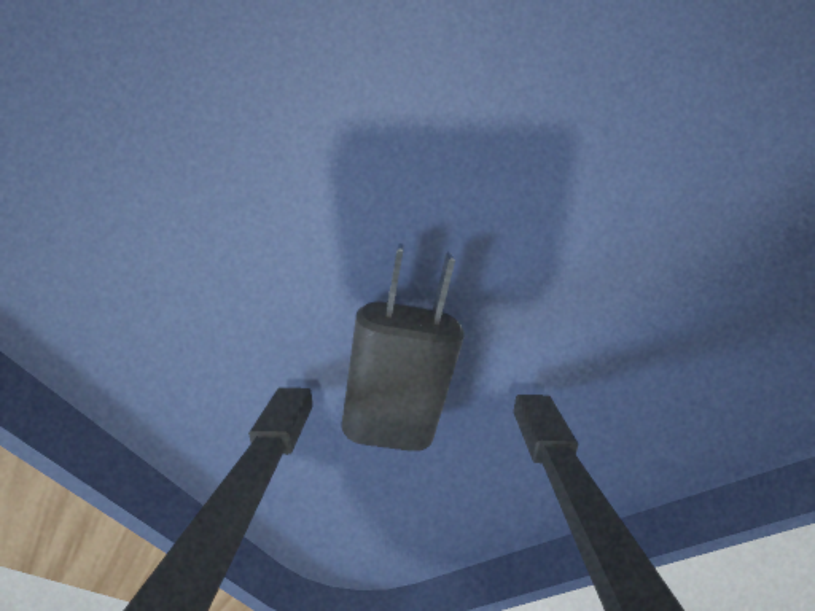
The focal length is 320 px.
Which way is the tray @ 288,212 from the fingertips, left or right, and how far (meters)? The left/right displacement of the tray @ 288,212 relative to the tool tip is 0.033 meters left.
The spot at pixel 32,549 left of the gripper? yep
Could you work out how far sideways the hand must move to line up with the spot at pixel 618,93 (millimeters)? Compared with the fingertips, the spot at pixel 618,93 sits off to the side by 46 millimeters right.
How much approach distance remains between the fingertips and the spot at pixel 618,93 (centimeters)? The fingertips would draw even with the spot at pixel 618,93 after a forward move of 0.6 centimeters.
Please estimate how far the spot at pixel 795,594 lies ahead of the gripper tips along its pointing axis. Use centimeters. Along the tool axis, the spot at pixel 795,594 sits beyond the tool tip by 2.2 centimeters.
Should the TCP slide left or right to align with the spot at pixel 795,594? In this image, the spot at pixel 795,594 sits on the gripper's right.
